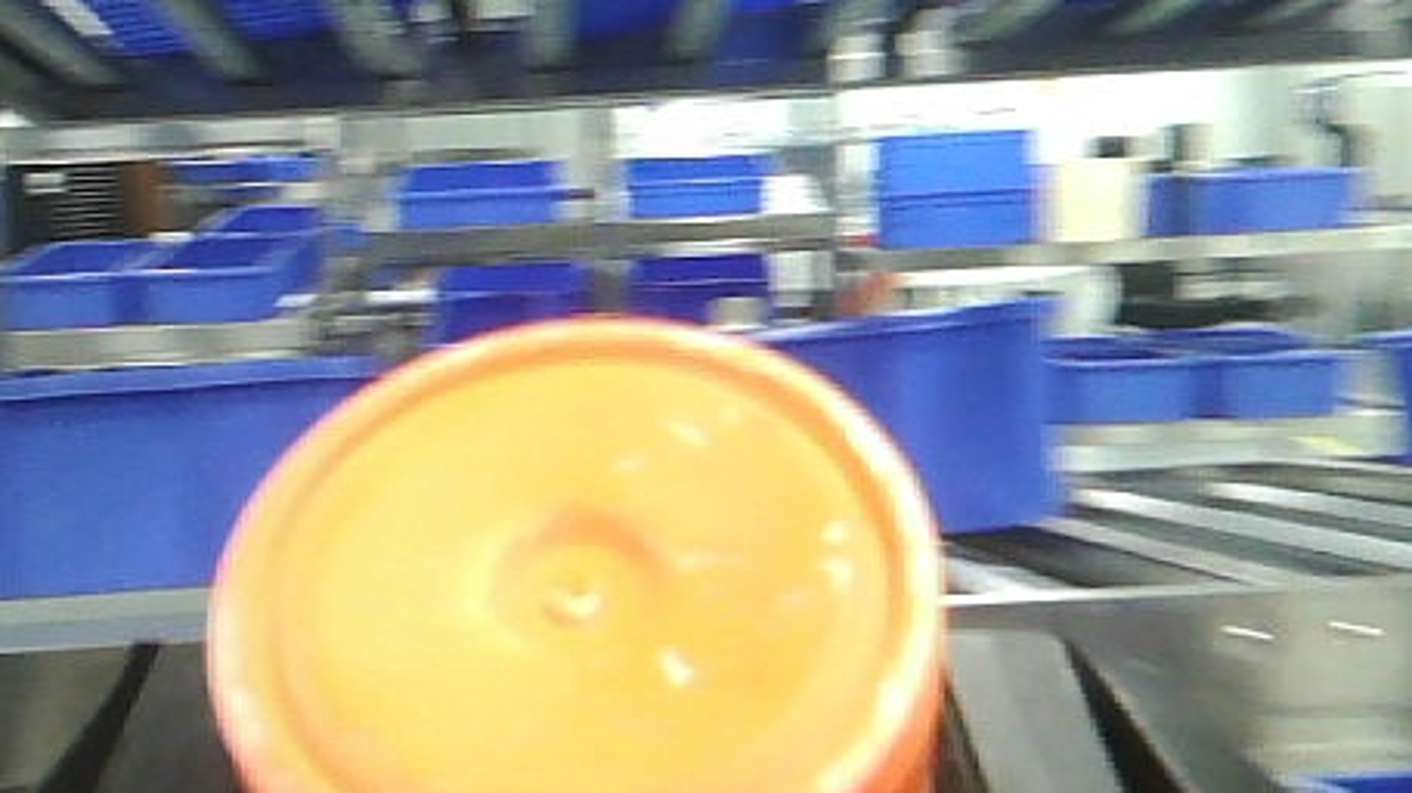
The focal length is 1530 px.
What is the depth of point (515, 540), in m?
0.096
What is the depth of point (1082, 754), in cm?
10.0
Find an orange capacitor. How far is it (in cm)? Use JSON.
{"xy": [580, 679], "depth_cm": 9.0}
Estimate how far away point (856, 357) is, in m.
1.075
